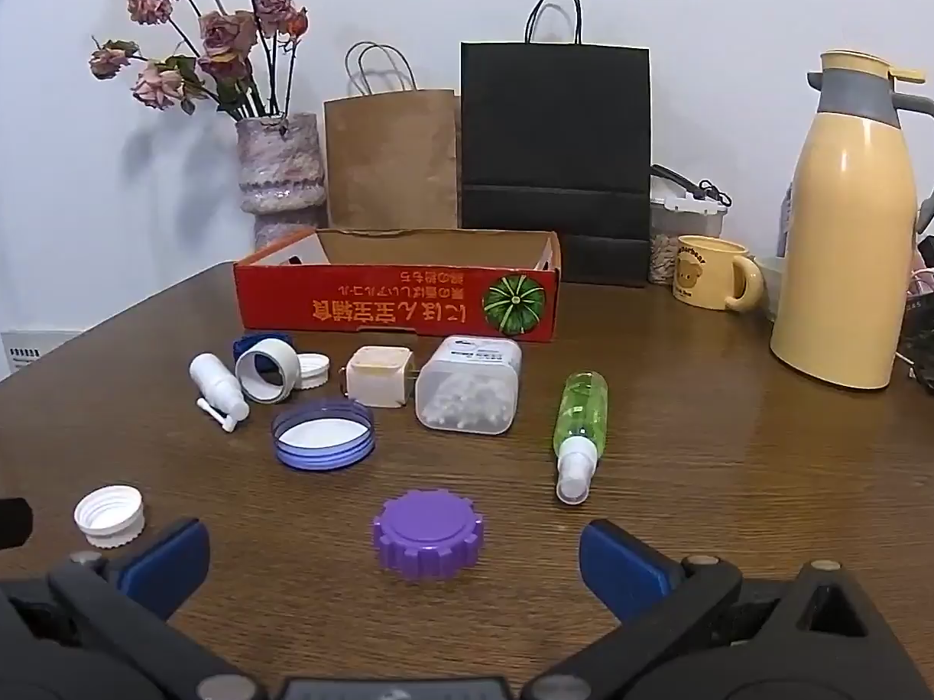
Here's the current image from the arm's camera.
The vertical direction in the picture that takes the purple cap at <426, 536> to the box at <443, 283> is up.
Along the camera's depth axis, the purple cap at <426, 536> relative to the box at <443, 283> is closer.
